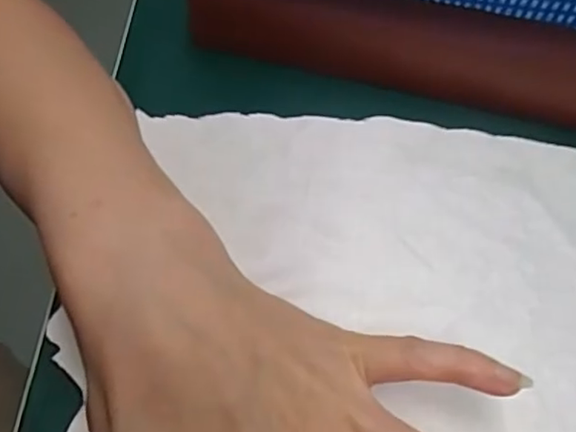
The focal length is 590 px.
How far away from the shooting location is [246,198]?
249mm

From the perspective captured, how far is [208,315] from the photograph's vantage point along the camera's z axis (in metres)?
0.178

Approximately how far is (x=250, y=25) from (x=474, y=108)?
11.6 cm

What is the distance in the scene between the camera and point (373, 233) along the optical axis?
24.3 cm

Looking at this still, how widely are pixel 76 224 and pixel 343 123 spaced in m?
0.131

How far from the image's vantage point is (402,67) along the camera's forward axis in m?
0.274

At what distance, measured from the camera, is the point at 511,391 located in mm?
185

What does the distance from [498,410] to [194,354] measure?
108 mm

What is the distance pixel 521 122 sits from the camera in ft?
0.882

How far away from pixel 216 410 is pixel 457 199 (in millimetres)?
135

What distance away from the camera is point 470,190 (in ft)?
0.830

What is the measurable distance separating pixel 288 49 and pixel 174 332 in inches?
6.39

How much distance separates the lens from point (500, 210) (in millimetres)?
247

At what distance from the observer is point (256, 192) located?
0.250m

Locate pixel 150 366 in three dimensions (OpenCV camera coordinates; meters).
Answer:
(-0.038, 0.041, 0.175)

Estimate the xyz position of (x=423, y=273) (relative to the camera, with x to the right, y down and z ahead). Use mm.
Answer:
(54, 22, 235)

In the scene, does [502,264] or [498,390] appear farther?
[502,264]

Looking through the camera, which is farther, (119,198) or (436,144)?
(436,144)

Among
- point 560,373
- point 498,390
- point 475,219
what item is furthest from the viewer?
point 475,219

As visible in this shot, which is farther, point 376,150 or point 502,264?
point 376,150

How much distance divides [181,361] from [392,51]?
173mm

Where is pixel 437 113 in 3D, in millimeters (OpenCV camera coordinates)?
(72, -49, 273)

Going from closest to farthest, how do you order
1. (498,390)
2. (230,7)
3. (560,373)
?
(498,390) → (560,373) → (230,7)
